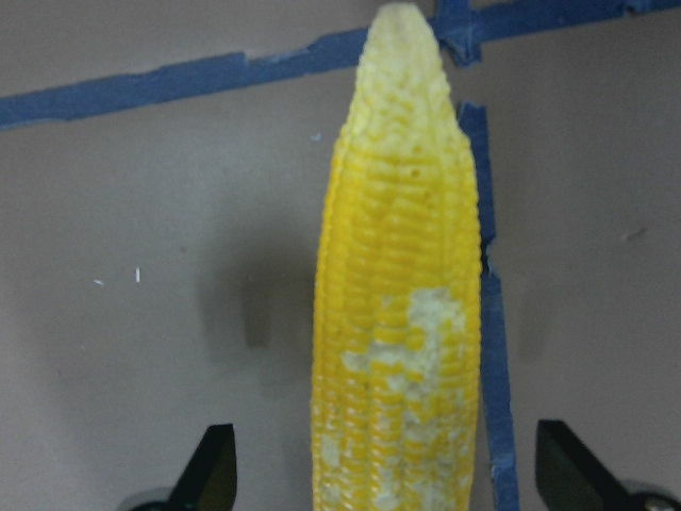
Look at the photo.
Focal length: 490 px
> Operator question: how far should I jog the arm left/right and up/down to center on the corn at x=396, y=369?
a) right: 0 centimetres, up: 3 centimetres b) right: 0 centimetres, down: 3 centimetres
a)
> What distance separates the corn from the camera?
a) 12 centimetres b) 1 centimetre c) 3 centimetres d) 6 centimetres
a)
